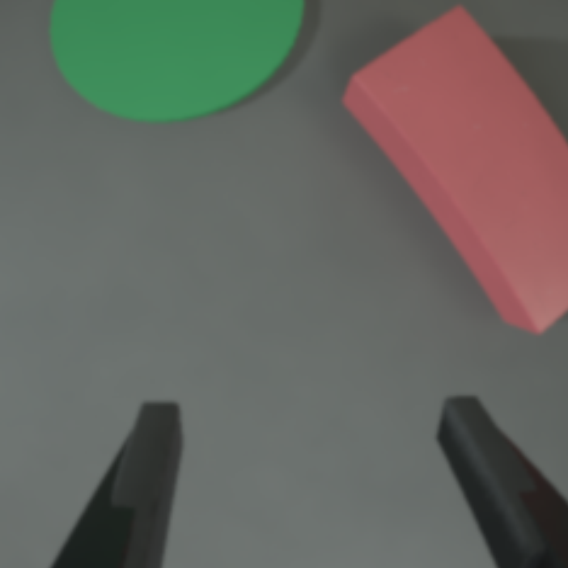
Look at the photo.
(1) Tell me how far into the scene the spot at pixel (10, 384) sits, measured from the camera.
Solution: 18.8 cm
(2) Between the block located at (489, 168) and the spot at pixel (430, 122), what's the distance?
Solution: 2.4 cm
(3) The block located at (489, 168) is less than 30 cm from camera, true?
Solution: yes
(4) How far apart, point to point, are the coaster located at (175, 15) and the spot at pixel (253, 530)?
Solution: 21.0 cm
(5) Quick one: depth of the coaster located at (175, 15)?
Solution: 17.4 cm
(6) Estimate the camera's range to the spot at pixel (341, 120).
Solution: 18.1 cm
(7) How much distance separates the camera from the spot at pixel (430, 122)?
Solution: 15.1 cm
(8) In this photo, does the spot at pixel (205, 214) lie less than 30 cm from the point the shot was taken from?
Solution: yes
